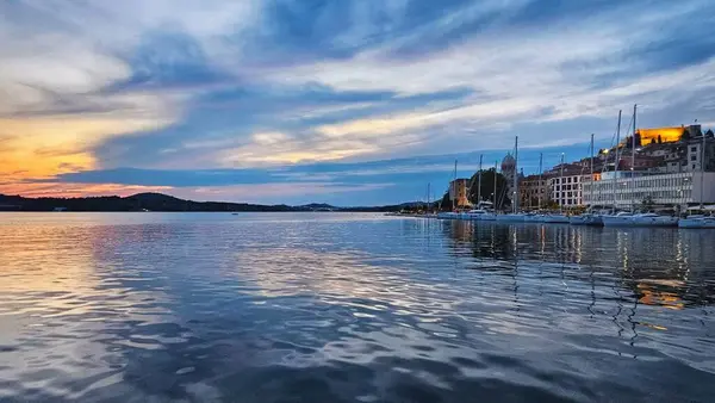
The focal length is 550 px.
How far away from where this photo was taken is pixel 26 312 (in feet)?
59.1

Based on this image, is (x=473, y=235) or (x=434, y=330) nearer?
(x=434, y=330)

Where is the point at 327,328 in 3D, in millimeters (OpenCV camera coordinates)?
(-860, 3594, 15500)

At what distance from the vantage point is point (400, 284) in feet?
80.1

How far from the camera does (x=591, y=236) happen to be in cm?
7075

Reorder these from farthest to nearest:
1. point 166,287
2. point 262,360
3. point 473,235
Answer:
1. point 473,235
2. point 166,287
3. point 262,360

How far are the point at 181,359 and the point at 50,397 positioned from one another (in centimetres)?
288

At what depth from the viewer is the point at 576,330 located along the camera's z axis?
1507 cm

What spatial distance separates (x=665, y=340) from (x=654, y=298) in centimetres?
726

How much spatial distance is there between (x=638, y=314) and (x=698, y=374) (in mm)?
6517

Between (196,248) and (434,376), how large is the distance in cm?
4035

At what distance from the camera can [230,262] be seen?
3478 cm

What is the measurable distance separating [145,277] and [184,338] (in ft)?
47.2

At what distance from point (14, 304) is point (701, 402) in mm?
20736

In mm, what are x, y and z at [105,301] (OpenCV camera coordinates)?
(-9338, 3687, 20281)

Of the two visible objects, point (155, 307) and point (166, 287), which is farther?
point (166, 287)

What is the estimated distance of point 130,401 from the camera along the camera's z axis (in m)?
9.75

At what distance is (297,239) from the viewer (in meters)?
65.9

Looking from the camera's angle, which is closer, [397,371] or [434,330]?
[397,371]

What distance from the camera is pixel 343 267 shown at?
3197cm

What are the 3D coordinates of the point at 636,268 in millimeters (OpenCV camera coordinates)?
(16033, 3863, 31406)

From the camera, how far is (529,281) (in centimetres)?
2536

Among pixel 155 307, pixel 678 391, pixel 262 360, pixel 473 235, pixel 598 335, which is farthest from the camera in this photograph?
pixel 473 235
